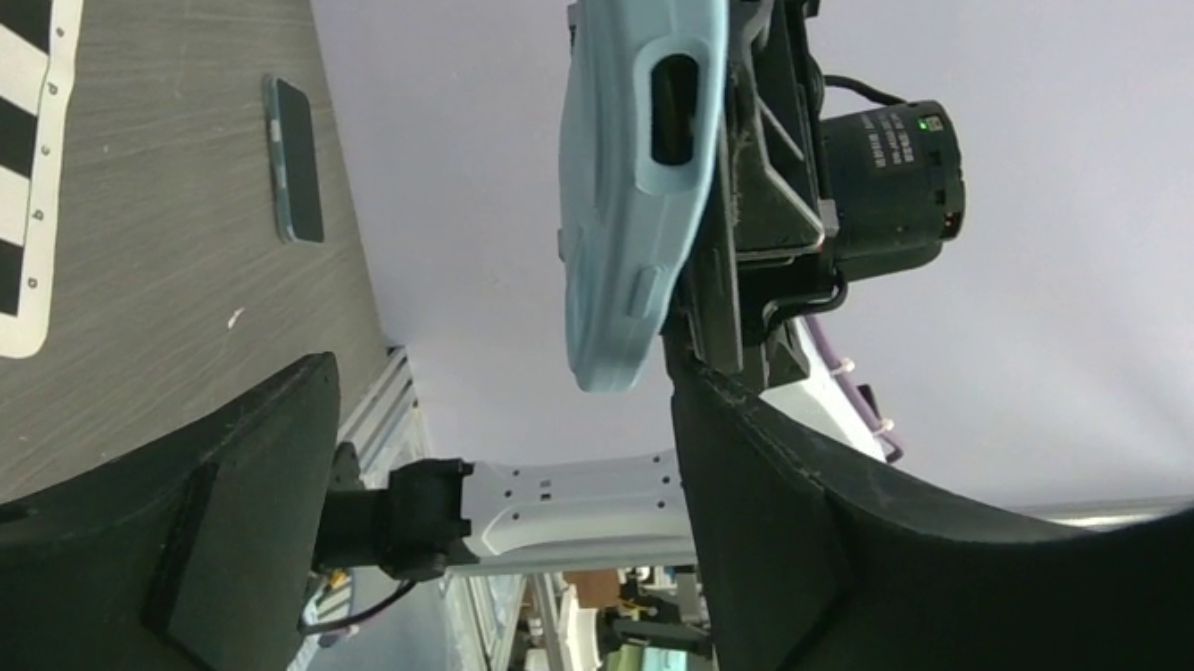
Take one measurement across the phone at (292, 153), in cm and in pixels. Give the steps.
True size ≈ 14.6 cm
Endpoints: (284, 81), (302, 241)
Size in the image = √((302 - 284)² + (241 - 81)²) = 161 px
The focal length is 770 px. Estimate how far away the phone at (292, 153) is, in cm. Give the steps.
Distance from the camera = focal length · true size / size in the image = 770 · 14.6 / 161 = 69.8 cm
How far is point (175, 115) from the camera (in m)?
0.543
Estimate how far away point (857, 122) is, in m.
0.291
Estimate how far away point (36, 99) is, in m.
0.416
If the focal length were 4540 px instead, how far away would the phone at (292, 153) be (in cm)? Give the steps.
Distance from the camera = focal length · true size / size in the image = 4540 · 14.6 / 161 = 411.7 cm
